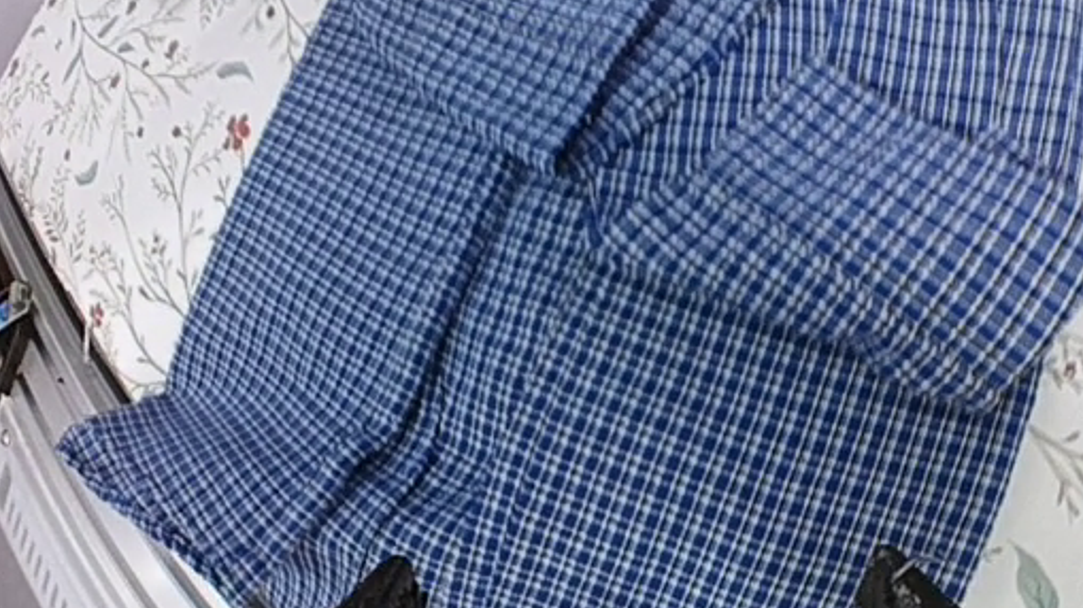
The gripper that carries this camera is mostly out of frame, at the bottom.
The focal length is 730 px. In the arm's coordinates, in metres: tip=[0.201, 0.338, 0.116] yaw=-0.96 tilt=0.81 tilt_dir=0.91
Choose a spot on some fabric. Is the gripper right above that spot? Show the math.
Fabric: pixel (562, 309)
Going straight down, the gripper lands at: (746, 522)
Offset right in the image ≈ -0.050 m
Offset up in the image ≈ 0.062 m
Image right, in the arm's axes = (cos(yaw), sin(yaw)) = (cos(-0.96), sin(-0.96)) = (0.574, -0.819)
Image up, in the arm's axes = (-sin(yaw), cos(yaw)) = (0.819, 0.574)
Move = offset right * image right + offset up * image up = -0.050 * (0.574, -0.819) + 0.062 * (0.819, 0.574) = (0.022, 0.077) m
Goal = tip + move = (0.201, 0.338) + (0.022, 0.077) = (0.223, 0.415) m
Distance to move = sqrt(0.022^2 + 0.077^2) = 0.080 m
Lined up (within 0.02 m)? 0.080 >= 0.02, so no
